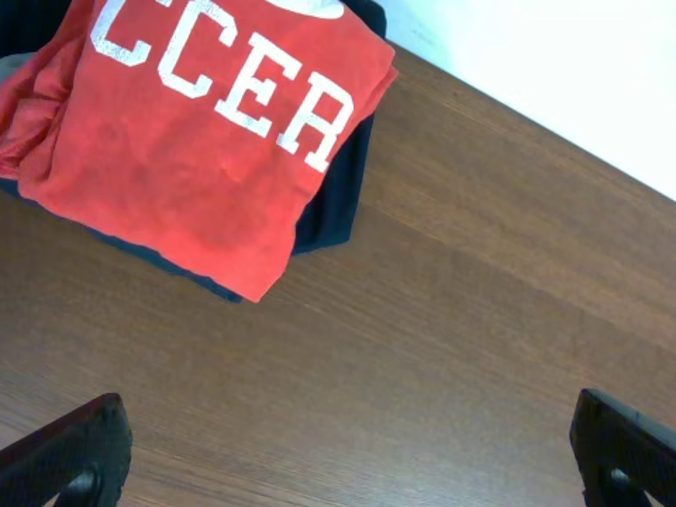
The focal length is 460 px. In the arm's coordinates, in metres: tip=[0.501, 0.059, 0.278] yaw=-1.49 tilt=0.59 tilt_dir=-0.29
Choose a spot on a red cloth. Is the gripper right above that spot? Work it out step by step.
Red cloth: at (123, 152)
Spot straight below the gripper: (270, 326)
Error right in the picture ≈ -0.091 m
Error up in the picture ≈ 0.105 m
Picture right, in the arm's axes = (cos(yaw), sin(yaw)) = (cos(-1.49), sin(-1.49)) = (0.081, -0.997)
Picture up, in the arm's axes = (-sin(yaw), cos(yaw)) = (0.997, 0.081)
Move = error right × picture right + error up × picture up = -0.091 × (0.081, -0.997) + 0.105 × (0.997, 0.081) = (0.097, 0.099) m
Goal = tip + move = (0.501, 0.059) + (0.097, 0.099) = (0.598, 0.158) m
Length of the move = √(0.097² + 0.099²) = 0.139 m
Lined up (within 0.02 m)? 0.139 ≥ 0.02, so no
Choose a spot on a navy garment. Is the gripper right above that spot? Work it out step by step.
Navy garment: at (2, 28)
Spot straight below the gripper: (270, 326)
Error right in the picture ≈ -0.182 m
Error up in the picture ≈ 0.197 m
Picture right, in the arm's axes = (cos(yaw), sin(yaw)) = (cos(-1.49), sin(-1.49)) = (0.081, -0.997)
Picture up, in the arm's axes = (-sin(yaw), cos(yaw)) = (0.997, 0.081)
Move = error right × picture right + error up × picture up = -0.182 × (0.081, -0.997) + 0.197 × (0.997, 0.081) = (0.182, 0.197) m
Goal = tip + move = (0.501, 0.059) + (0.182, 0.197) = (0.683, 0.256) m
Length of the move = √(0.182² + 0.197²) = 0.268 m
Lined up (within 0.02 m)? 0.268 ≥ 0.02, so no
